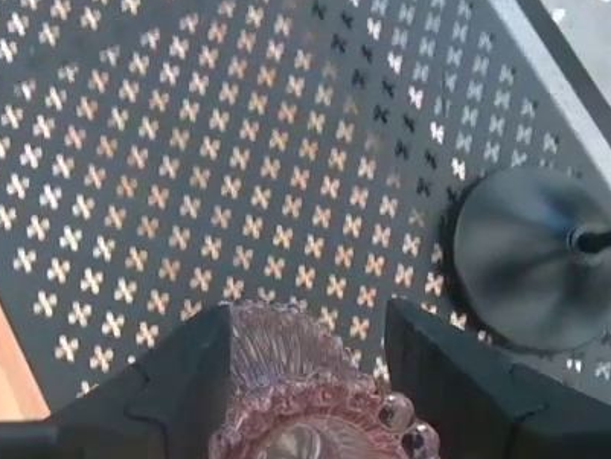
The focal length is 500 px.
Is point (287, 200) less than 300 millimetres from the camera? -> Yes.
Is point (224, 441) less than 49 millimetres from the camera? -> No.
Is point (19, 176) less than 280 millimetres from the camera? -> Yes.
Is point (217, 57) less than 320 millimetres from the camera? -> Yes.
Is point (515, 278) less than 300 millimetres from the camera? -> Yes.
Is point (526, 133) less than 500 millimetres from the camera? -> Yes.
